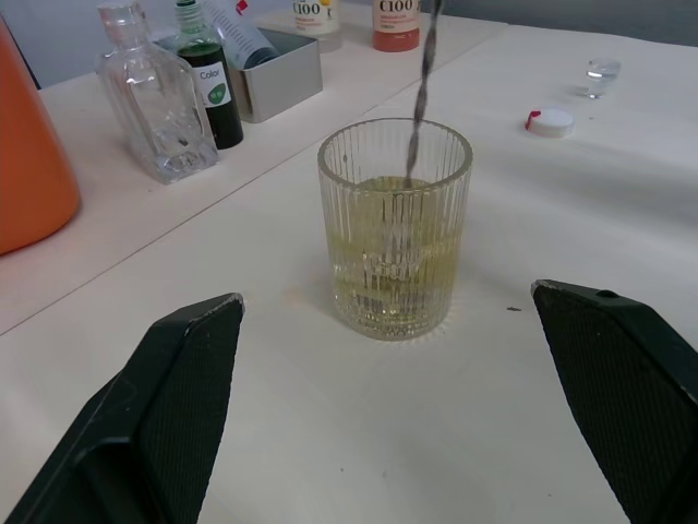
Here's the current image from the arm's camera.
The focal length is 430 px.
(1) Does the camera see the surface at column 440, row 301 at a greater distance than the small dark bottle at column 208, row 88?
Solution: nope
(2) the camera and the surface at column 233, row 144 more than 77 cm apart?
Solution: nope
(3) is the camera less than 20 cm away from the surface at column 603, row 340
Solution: yep
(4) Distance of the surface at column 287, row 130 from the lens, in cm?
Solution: 42.3 cm
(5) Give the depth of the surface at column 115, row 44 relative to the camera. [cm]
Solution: 31.8 cm
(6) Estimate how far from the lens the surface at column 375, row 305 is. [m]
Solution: 0.219 m
